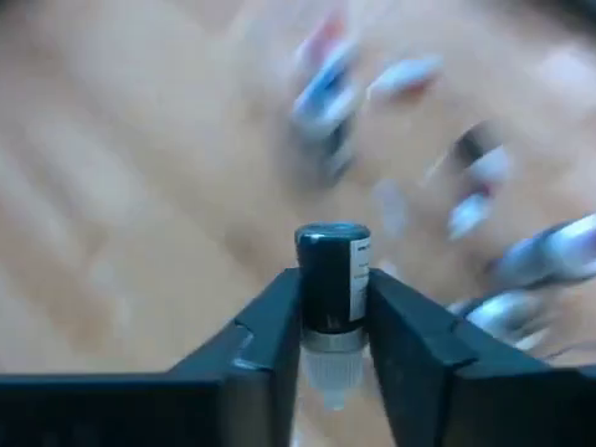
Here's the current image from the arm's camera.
Q: Hey, which is nearer the camera, the spot at (75, 279) or the cap at (333, 371)?
A: The cap at (333, 371)
